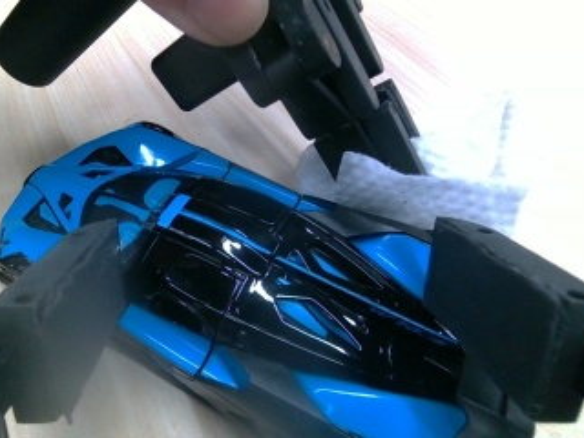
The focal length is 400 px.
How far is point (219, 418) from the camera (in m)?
0.107
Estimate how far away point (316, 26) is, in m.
0.081
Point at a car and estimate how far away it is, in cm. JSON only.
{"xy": [278, 318], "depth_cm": 9.2}
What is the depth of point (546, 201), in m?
0.151
